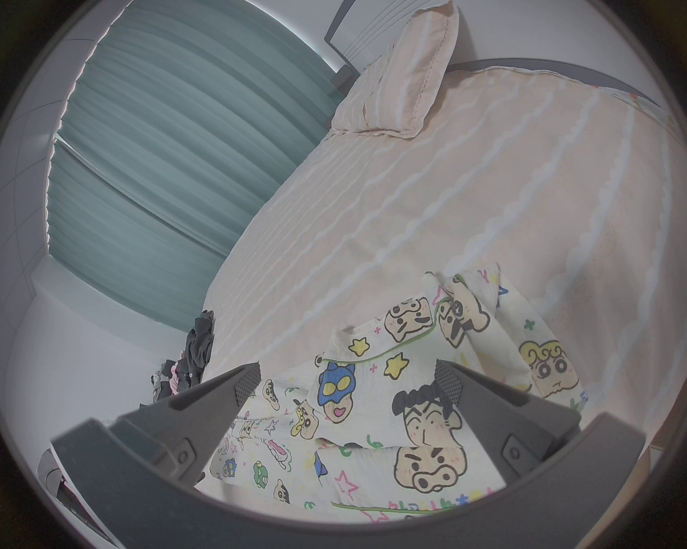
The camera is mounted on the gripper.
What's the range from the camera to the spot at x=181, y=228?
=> Roughly 127.5 cm.
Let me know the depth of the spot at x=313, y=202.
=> Approximately 48.4 cm.
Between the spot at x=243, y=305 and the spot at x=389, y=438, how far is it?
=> 53.1 cm or so.
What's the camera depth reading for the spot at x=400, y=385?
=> Somewhere near 11.9 cm.
